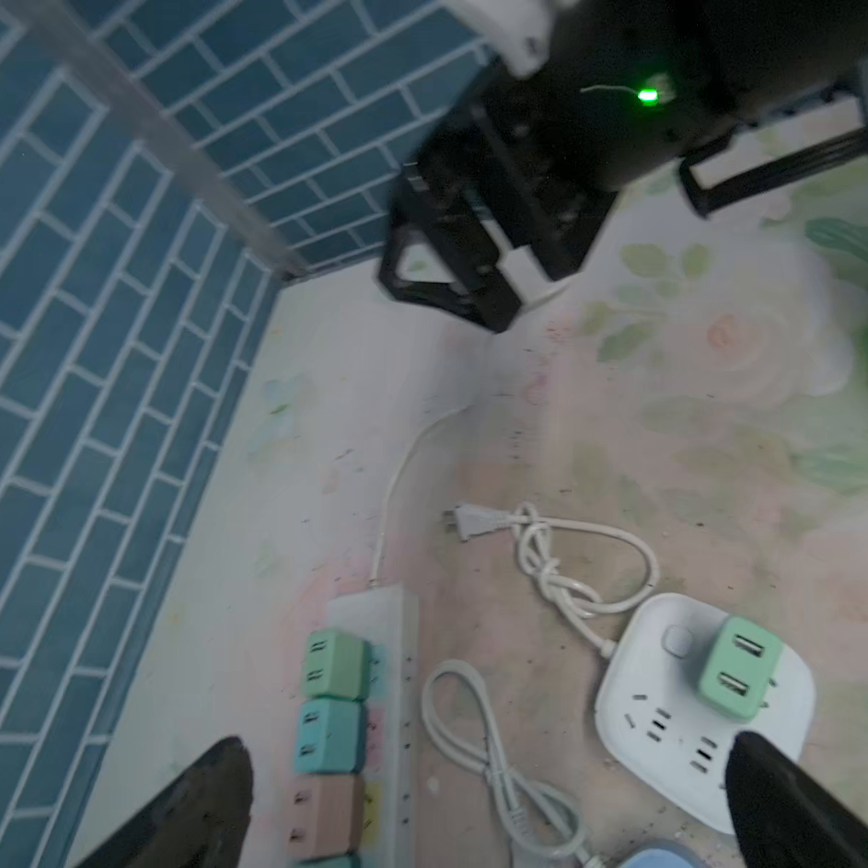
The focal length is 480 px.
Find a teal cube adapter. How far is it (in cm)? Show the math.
Position in the image: (741, 661)
Opposite edges: (722, 712), (755, 624)
Span in the image = sqrt((755 - 722)^2 + (712 - 624)^2) = 94 px
Physical span ≈ 4.7 cm
Distance from the camera = focal length * physical span / span in the image = 480 * 4.7 / 94 = 24.0 cm
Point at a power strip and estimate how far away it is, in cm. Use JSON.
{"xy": [664, 733], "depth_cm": 27.1}
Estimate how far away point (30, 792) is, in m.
0.490
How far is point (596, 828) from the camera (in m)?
0.295
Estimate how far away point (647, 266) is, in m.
0.445
